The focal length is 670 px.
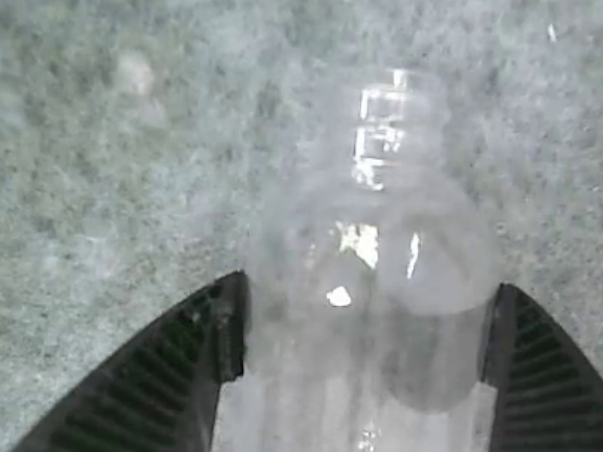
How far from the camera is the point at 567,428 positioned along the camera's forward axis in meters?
0.09

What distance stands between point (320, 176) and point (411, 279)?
0.03m

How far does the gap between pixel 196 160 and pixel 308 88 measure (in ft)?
0.09

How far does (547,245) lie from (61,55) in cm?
10.3

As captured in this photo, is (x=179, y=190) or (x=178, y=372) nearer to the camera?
(x=178, y=372)

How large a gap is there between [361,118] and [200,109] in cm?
3.1

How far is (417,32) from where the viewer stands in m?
0.12

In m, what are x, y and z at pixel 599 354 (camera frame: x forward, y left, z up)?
(0.148, -0.066, -0.028)

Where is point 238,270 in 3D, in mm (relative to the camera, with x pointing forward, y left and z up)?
(135, 13, -9)

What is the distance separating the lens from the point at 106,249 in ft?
0.46

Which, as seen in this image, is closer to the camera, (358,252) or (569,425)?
(569,425)

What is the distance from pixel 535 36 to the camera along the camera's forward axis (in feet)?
0.41

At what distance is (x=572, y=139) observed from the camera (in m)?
0.13

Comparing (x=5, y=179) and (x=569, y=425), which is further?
(x=5, y=179)

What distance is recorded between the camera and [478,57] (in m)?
0.13

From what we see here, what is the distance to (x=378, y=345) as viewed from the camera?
137 millimetres

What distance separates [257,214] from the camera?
0.14 meters

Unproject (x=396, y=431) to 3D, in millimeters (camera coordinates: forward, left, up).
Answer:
(144, -20, -43)

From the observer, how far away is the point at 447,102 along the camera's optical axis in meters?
0.13

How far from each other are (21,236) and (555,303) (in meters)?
0.11

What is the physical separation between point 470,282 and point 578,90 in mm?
43
